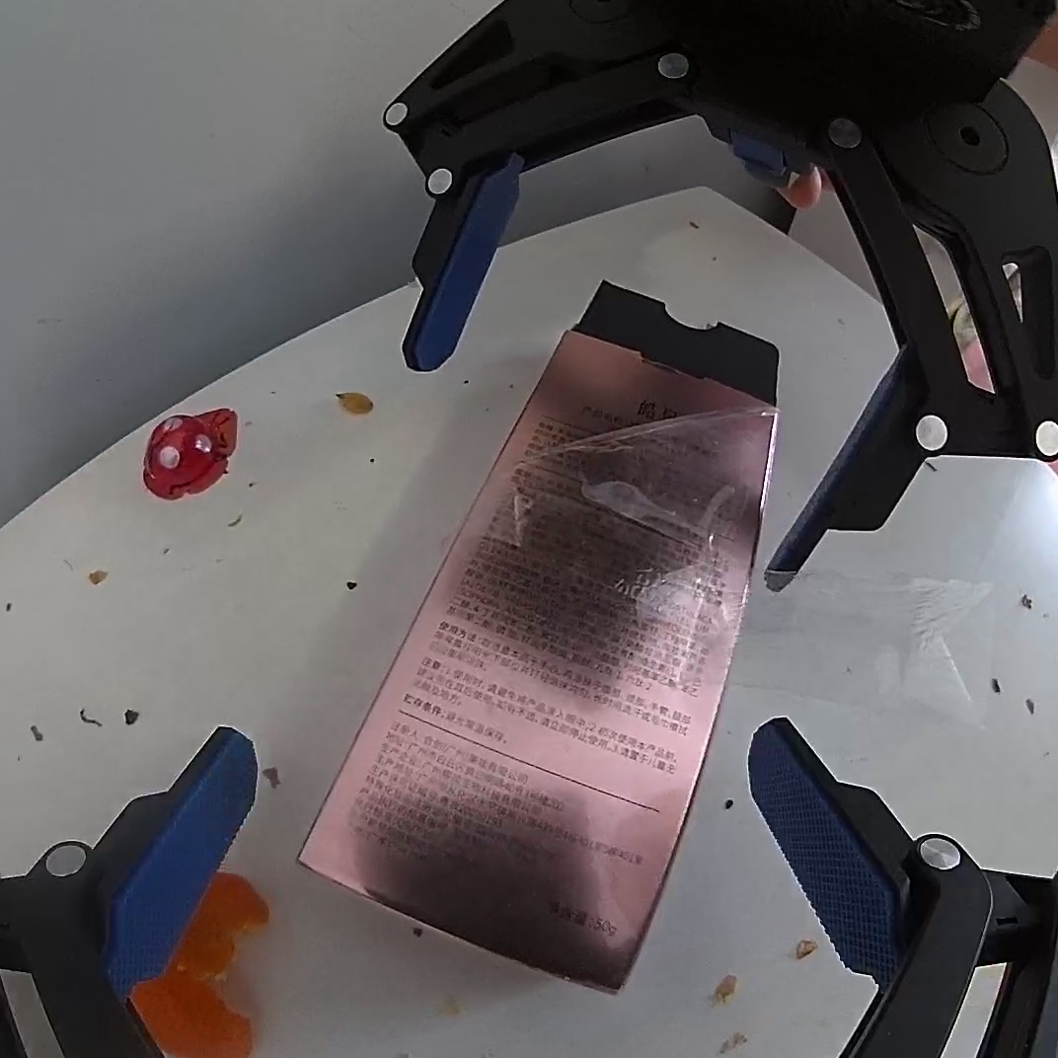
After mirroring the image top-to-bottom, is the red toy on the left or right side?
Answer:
left
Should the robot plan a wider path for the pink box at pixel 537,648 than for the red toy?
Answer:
yes
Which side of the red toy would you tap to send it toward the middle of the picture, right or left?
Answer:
left
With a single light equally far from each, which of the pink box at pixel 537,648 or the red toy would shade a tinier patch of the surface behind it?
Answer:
the red toy
